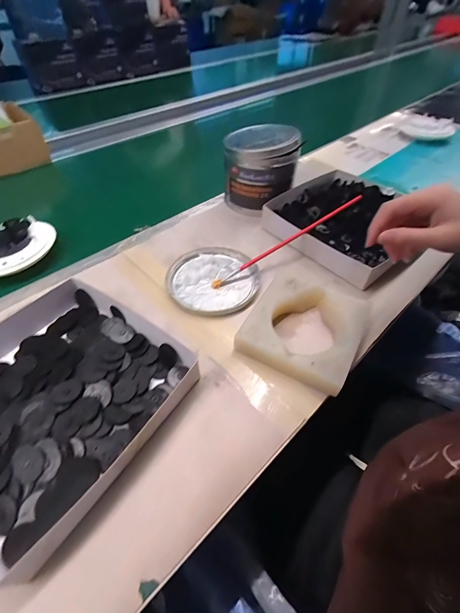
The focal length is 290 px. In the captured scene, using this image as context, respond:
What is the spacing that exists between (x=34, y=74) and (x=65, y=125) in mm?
174

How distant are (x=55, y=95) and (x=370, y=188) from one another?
1.267m

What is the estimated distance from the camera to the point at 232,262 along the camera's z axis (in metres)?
0.445

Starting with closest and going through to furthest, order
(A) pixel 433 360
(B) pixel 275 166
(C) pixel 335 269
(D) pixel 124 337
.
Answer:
1. (D) pixel 124 337
2. (C) pixel 335 269
3. (B) pixel 275 166
4. (A) pixel 433 360

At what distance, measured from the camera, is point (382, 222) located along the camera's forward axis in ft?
0.929

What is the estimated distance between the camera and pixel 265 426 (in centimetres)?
28.4

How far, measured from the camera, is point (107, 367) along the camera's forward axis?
0.309 meters

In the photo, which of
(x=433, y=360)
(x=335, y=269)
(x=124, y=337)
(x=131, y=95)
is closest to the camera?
(x=124, y=337)

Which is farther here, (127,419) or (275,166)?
(275,166)

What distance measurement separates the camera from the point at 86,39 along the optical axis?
1.089m

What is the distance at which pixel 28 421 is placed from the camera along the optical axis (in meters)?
0.271

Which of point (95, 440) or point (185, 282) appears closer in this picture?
point (95, 440)

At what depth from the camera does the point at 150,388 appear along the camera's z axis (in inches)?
12.09

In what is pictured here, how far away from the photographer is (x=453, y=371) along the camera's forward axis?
1.774 feet

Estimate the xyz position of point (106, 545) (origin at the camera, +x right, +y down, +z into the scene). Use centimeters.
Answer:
(-9.6, 18.6, 22.5)

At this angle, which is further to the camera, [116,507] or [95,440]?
[95,440]

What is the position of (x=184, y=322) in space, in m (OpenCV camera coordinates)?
(-0.058, 0.020, 0.364)

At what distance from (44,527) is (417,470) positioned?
14.98 inches

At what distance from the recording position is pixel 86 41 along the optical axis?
1.092 m

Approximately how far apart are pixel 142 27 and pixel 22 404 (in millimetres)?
1557

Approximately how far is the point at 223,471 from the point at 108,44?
157.6 cm

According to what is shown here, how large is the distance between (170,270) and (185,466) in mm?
258

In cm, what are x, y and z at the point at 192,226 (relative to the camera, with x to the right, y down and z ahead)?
(-6.4, -13.6, 49.4)
